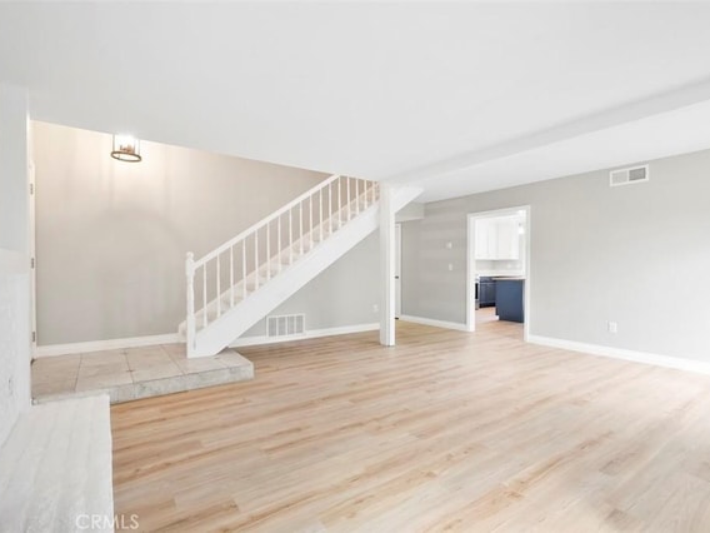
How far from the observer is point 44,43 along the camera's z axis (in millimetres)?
1881

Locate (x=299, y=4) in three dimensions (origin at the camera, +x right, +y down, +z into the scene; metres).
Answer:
(-0.26, -1.22, 1.62)

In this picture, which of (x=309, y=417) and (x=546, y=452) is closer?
(x=546, y=452)

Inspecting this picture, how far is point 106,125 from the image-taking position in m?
2.99

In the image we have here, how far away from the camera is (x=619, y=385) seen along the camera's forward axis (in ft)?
11.4

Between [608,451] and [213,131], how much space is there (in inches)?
153

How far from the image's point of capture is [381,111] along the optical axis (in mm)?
2807

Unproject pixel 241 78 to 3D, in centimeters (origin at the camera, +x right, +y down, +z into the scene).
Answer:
(-74, -123, 226)

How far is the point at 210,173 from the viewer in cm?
506

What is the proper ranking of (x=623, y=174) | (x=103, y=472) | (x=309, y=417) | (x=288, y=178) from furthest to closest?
(x=288, y=178), (x=623, y=174), (x=309, y=417), (x=103, y=472)

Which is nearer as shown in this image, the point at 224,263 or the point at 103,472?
the point at 103,472

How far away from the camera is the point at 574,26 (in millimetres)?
1820

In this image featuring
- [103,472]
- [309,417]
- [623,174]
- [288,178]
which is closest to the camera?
[103,472]

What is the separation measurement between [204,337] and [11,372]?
197cm

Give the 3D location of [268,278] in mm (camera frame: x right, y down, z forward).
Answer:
(-1132, 153, 4498)

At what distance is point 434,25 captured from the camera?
178cm

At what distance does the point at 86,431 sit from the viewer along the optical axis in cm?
211

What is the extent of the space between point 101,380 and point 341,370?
2302mm

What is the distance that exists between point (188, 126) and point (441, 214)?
484 centimetres

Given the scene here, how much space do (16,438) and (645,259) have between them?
603 centimetres

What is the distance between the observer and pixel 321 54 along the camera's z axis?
2.01 meters

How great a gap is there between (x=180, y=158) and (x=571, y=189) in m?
5.48

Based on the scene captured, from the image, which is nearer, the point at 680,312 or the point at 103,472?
the point at 103,472
